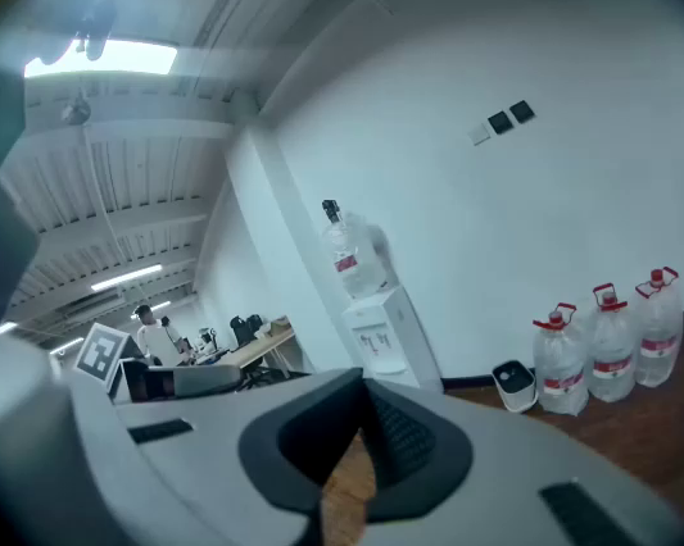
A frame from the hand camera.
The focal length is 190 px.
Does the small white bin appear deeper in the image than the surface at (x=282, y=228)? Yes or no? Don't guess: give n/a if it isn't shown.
No
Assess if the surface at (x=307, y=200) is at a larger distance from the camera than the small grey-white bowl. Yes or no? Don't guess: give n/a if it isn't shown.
n/a
